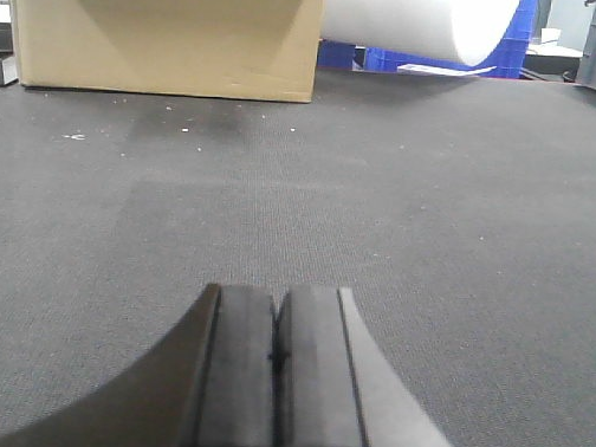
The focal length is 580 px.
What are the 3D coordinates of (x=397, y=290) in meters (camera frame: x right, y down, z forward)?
(0.071, 0.047, 0.423)

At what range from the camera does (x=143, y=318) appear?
1.175 feet

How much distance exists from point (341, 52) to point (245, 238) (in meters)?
0.901

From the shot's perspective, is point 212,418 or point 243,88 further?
point 243,88

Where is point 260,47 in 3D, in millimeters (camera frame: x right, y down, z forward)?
(-57, -269, 885)

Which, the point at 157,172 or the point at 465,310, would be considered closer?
the point at 465,310

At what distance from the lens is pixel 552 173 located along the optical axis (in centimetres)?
70.9

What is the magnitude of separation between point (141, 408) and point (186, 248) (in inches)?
14.95

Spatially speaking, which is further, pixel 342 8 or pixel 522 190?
pixel 342 8

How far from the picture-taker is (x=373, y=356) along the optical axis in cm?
9.4

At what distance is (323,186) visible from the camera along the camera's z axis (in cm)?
59.9

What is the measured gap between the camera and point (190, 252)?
44.1cm

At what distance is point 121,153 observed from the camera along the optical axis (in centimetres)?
63.1

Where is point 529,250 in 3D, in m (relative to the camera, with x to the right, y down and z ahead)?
(0.194, 0.022, 0.507)

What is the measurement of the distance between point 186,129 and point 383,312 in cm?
43.7

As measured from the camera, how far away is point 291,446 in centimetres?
7.3

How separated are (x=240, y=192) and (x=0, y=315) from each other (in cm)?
26.4

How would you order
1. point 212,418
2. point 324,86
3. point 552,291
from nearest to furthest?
point 212,418 < point 552,291 < point 324,86

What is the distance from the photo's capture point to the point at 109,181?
0.552 metres

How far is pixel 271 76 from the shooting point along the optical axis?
905 mm

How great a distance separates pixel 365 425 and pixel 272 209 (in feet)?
1.503

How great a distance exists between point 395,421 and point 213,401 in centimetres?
2.4

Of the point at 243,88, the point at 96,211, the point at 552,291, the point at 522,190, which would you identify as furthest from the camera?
the point at 243,88
